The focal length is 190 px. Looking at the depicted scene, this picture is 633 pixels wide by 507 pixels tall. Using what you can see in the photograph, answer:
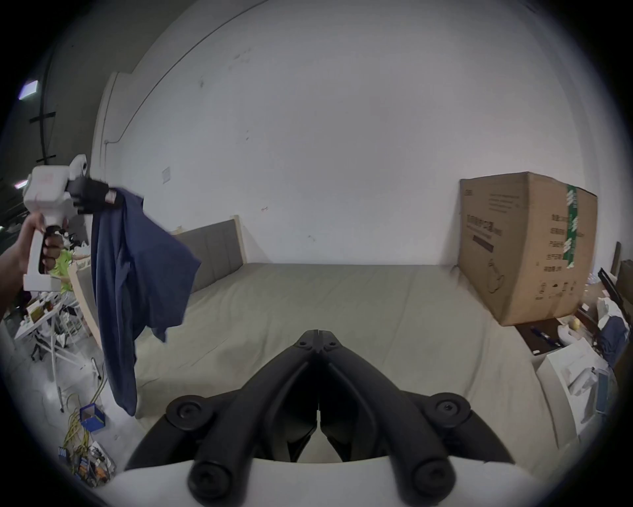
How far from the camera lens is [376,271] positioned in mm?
991

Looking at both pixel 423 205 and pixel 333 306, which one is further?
pixel 423 205

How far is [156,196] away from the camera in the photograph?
1728 mm

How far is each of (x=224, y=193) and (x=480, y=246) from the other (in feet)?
5.58

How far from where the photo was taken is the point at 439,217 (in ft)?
2.95

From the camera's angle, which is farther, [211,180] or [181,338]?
[211,180]

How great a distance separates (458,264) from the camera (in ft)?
2.94

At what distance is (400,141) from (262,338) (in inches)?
44.66

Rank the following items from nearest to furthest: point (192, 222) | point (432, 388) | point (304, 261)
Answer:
point (432, 388) < point (304, 261) < point (192, 222)

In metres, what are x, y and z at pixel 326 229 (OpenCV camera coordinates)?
(0.066, -0.153, 1.158)

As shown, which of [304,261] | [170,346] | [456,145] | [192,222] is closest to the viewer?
[170,346]

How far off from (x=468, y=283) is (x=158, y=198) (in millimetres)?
3002

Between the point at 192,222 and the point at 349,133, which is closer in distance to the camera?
the point at 349,133

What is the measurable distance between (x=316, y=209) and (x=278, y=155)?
17.64 inches

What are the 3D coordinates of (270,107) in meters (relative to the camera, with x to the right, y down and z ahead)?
(-0.319, -1.013, 1.019)

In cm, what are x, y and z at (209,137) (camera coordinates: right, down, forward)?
(-91.5, -100.2, 124.2)

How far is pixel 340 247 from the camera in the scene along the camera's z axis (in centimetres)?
116.3

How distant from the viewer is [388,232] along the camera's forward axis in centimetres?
103.2

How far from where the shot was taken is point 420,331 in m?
0.49

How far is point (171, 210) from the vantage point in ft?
5.46

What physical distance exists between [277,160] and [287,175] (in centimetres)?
13.1

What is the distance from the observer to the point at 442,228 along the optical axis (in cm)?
91.0

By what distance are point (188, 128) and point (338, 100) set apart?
148.2 cm
